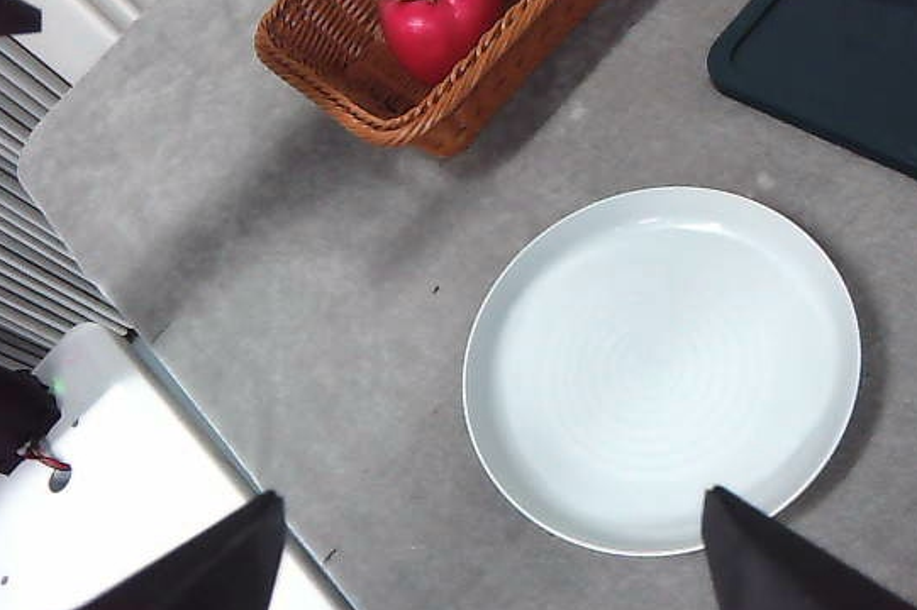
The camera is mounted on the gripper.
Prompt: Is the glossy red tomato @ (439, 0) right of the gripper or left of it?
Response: Left.

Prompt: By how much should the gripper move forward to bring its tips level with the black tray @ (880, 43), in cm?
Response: Approximately 31.5 centimeters.

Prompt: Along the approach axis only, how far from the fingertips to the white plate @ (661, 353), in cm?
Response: Approximately 23.7 centimeters.

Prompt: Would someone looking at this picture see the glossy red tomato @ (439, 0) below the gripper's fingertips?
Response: No.

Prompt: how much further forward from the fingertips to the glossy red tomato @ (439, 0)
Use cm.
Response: Approximately 37.6 centimeters.

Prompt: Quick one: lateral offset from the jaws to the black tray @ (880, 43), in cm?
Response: Right 19.8 centimeters.

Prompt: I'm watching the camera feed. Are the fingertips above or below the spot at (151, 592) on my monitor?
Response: Above.

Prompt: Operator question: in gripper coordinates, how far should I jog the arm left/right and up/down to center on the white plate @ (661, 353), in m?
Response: Right 0.082 meters, down 0.073 meters.

